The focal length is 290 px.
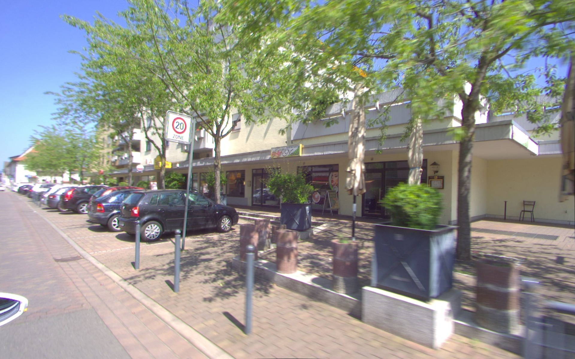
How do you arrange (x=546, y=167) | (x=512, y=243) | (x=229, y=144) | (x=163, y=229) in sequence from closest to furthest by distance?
(x=512, y=243), (x=163, y=229), (x=546, y=167), (x=229, y=144)

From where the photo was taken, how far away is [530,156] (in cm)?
1198

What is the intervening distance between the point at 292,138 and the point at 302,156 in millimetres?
3594

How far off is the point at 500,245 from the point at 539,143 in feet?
20.2

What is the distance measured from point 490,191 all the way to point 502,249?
8541 millimetres

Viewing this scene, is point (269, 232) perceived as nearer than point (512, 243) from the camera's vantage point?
Yes

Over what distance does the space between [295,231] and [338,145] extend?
5.35 metres

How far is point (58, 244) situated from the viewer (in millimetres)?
8212

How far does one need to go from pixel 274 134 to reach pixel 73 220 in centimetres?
1096

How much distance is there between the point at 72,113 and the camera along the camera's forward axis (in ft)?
66.7

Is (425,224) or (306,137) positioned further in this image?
(306,137)

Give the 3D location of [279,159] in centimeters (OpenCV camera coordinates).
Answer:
(-44, -129, 1525)

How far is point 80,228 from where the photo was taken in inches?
417

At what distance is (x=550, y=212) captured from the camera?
12.3m

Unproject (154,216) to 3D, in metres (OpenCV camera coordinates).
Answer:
(-3.88, 0.89, 8.56)

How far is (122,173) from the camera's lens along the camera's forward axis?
3971 centimetres

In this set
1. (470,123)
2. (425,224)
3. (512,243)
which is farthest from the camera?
(512,243)

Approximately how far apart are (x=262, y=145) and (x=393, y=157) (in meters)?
9.07

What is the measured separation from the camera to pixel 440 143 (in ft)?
29.6

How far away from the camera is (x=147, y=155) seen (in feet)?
114

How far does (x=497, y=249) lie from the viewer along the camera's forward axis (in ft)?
22.2

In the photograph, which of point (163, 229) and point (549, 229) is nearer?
point (163, 229)

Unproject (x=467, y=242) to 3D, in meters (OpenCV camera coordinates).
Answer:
(3.49, 1.07, 5.70)
